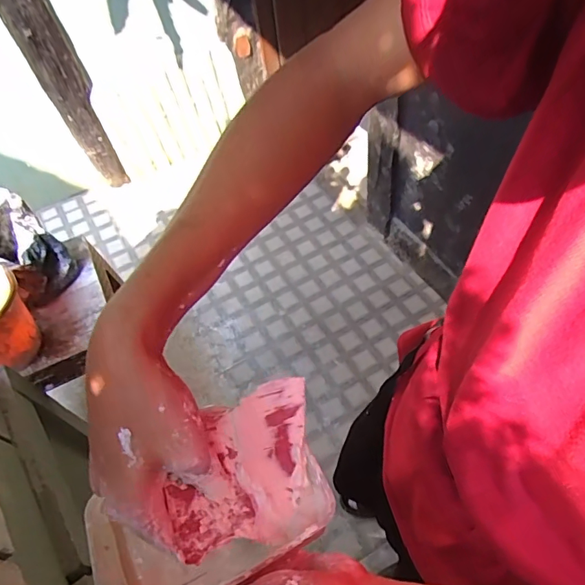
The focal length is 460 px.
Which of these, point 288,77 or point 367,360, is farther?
point 367,360

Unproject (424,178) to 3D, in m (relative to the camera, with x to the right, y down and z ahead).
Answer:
(0.447, -0.374, 1.580)

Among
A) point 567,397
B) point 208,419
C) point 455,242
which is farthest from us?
point 455,242

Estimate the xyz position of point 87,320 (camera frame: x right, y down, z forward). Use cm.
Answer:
(-54.1, 8.4, 127.2)

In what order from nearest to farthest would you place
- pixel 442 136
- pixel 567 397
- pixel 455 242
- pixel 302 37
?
pixel 567 397 < pixel 442 136 < pixel 455 242 < pixel 302 37

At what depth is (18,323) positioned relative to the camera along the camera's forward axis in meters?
1.131

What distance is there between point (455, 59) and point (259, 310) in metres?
1.542

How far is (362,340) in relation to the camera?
168.2 centimetres

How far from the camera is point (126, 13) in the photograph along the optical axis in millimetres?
1838

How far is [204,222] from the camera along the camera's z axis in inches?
11.49

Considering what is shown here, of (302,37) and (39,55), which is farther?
(302,37)

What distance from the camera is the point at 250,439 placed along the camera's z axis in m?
0.321

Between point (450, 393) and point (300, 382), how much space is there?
0.127 metres

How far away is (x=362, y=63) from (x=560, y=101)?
13.4cm

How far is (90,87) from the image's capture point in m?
1.924

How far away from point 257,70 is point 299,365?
145.4cm

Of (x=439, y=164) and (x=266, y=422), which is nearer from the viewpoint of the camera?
(x=266, y=422)

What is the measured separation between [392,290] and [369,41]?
1537 mm

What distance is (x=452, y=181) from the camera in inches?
56.69

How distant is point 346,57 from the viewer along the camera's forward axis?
0.319 meters

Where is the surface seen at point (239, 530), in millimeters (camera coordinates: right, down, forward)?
(-37, 165, 302)

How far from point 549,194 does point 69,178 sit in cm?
211.9

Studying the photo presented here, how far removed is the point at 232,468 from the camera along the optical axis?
0.312 m
